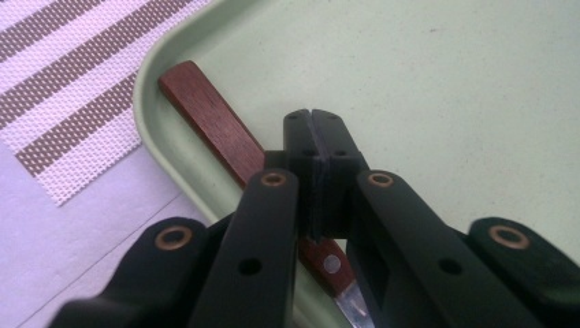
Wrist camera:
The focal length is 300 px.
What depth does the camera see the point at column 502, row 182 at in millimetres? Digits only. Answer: 114
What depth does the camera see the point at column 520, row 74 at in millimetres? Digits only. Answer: 126
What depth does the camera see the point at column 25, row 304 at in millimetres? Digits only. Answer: 98
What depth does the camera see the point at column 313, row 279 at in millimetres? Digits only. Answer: 104
